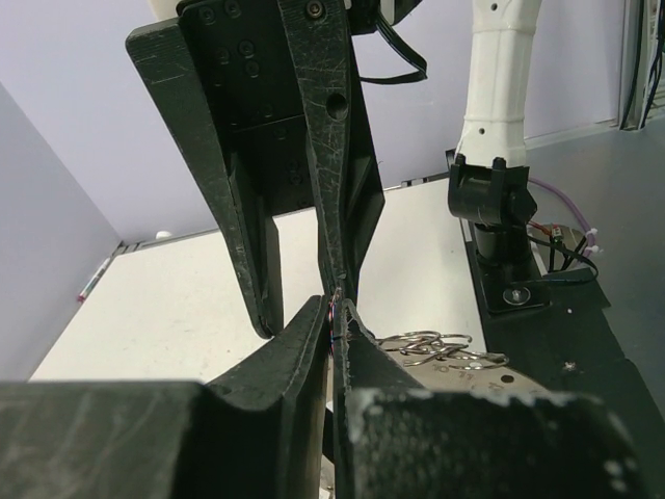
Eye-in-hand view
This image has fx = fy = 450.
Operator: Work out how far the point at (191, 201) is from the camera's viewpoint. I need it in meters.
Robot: Roughly 0.956 m
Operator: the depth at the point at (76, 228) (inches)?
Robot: Roughly 37.0 in
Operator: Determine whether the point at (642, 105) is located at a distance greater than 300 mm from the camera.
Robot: Yes
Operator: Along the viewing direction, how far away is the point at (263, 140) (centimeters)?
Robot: Roughly 19.8 cm
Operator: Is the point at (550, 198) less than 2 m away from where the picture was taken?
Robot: Yes
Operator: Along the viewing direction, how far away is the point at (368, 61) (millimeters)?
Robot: Roughly 738 mm
